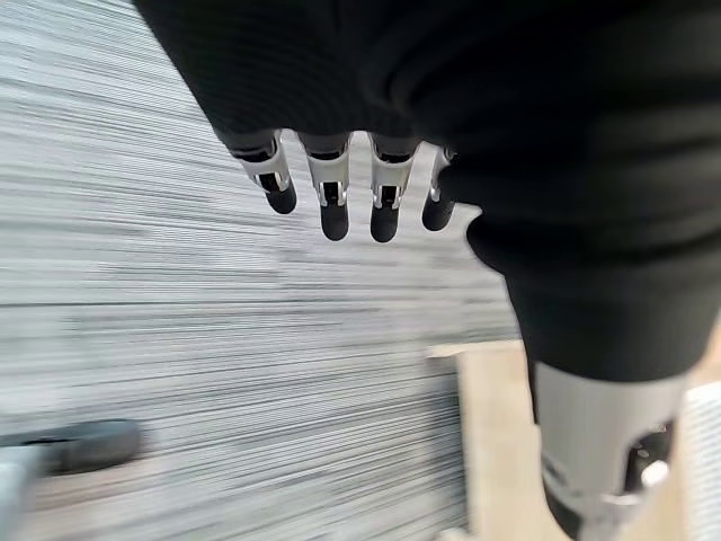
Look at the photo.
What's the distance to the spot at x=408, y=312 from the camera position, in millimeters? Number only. 682
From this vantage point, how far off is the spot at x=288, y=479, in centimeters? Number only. 52.8
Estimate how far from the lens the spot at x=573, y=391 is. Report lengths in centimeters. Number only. 6.5
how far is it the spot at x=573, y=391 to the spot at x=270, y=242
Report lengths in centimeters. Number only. 54.3
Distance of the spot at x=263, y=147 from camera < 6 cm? No
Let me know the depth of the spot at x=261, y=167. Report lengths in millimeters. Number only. 135
